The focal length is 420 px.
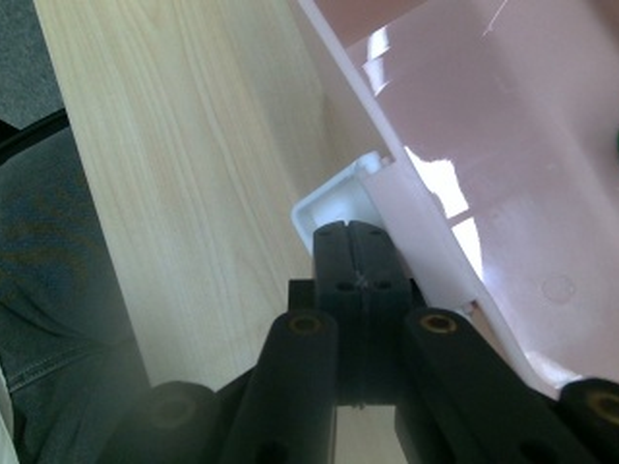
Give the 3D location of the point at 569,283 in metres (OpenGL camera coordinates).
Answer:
(0.121, -0.024, -0.193)

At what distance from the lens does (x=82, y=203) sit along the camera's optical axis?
0.322 meters

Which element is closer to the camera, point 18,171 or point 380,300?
point 380,300

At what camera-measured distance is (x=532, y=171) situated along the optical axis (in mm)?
197

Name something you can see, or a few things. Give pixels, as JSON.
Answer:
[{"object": "white latch", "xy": [337, 205]}]

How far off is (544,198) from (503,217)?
0.80 inches

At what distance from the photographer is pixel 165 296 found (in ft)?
0.754

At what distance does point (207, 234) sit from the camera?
22.7cm

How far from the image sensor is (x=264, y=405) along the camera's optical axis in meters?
0.055

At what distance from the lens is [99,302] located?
0.336m

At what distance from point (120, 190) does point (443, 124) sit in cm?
17.8

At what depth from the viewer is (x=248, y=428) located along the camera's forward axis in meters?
0.052

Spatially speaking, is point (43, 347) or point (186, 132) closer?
point (186, 132)

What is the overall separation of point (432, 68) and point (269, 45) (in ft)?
0.285

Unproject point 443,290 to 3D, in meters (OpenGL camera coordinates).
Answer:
(0.028, -0.012, -0.089)

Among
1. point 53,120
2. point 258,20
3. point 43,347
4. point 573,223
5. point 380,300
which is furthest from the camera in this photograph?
point 53,120

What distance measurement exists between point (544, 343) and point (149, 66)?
0.826 feet

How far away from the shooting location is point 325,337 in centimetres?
6.9
